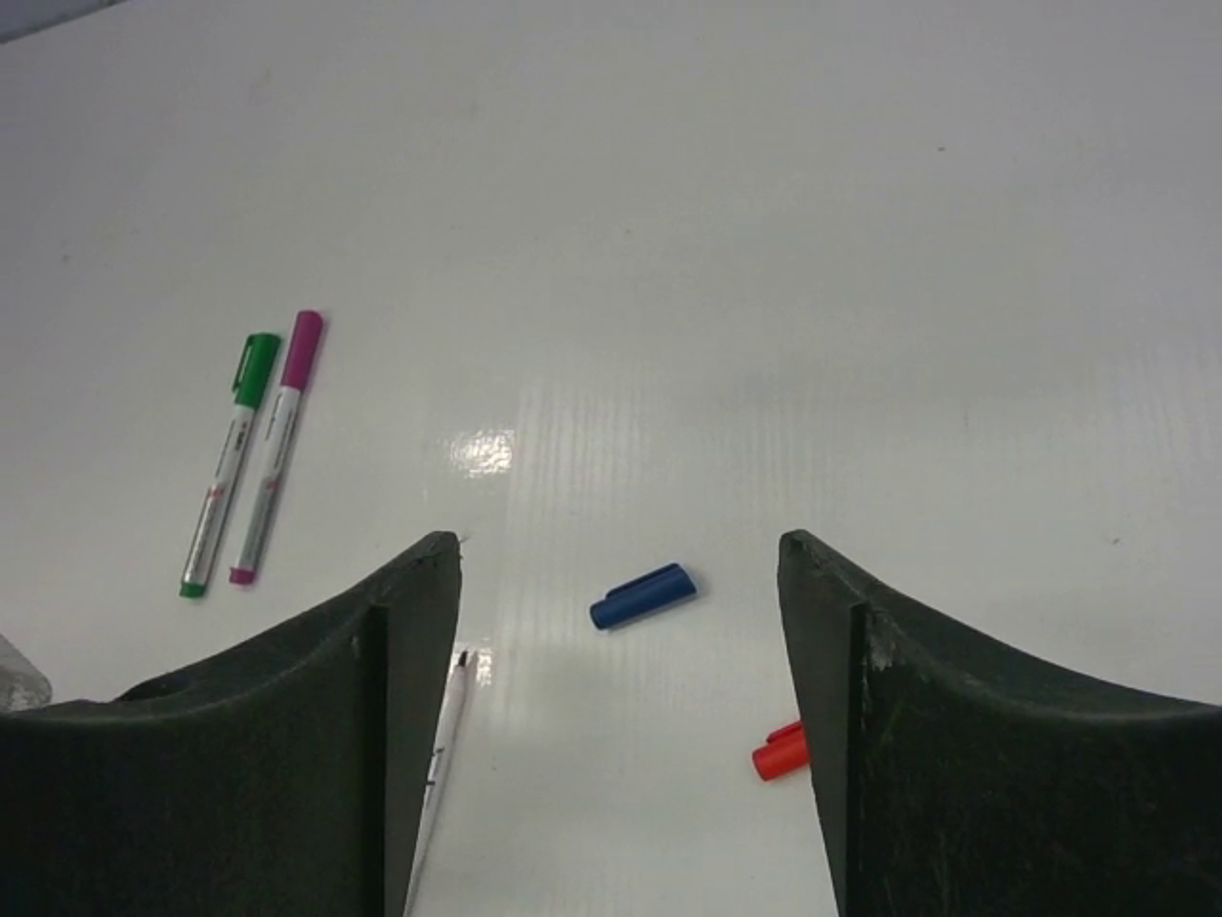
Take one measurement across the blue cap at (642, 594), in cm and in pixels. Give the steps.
True size ≈ 4.0 cm
Endpoints: (592, 616), (687, 576)
Apparent size = sqrt((687 - 592)^2 + (616 - 576)^2) = 103 px
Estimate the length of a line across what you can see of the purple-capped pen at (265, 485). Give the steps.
True size ≈ 14.1 cm
Endpoints: (240, 582), (312, 311)
Apparent size = sqrt((312 - 240)^2 + (582 - 311)^2) = 280 px
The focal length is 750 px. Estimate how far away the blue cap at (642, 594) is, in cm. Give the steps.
Depth = focal length * true size / apparent size = 750 * 4.0 / 103 = 29.1 cm
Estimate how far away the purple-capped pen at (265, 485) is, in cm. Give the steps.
Depth = focal length * true size / apparent size = 750 * 14.1 / 280 = 37.8 cm
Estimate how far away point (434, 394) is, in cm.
35.3
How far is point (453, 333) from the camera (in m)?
0.359
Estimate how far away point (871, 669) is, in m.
0.094
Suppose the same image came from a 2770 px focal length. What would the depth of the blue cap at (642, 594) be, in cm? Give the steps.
Depth = focal length * true size / apparent size = 2770 * 4.0 / 103 = 107.6 cm
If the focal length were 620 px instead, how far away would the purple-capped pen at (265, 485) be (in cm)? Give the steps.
Depth = focal length * true size / apparent size = 620 * 14.1 / 280 = 31.2 cm
